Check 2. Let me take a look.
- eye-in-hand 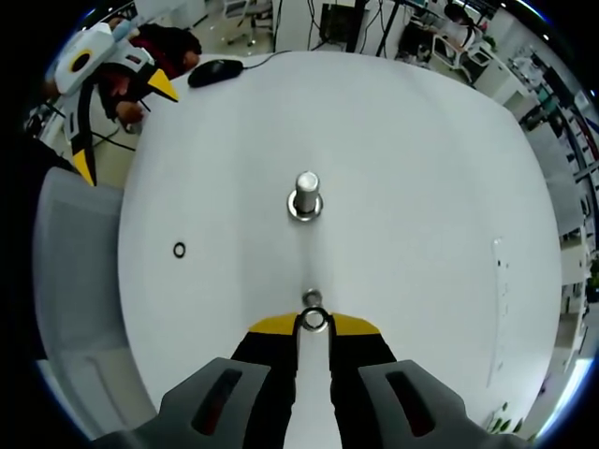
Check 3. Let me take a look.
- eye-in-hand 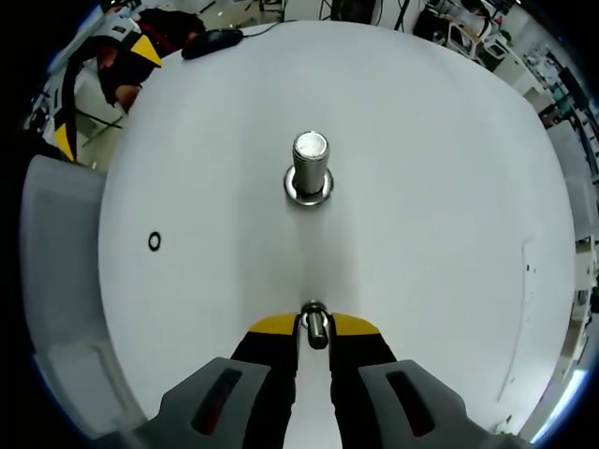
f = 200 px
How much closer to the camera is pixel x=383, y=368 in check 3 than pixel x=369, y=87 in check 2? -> 21.2 centimetres.
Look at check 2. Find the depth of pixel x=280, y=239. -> About 20.2 centimetres.
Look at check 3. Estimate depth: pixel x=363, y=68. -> About 18.2 centimetres.
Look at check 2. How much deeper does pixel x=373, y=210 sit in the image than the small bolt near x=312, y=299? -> About 2.9 centimetres.
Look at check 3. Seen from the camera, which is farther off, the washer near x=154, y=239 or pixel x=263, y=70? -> Pixel x=263, y=70.
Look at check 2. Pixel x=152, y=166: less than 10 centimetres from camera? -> No.
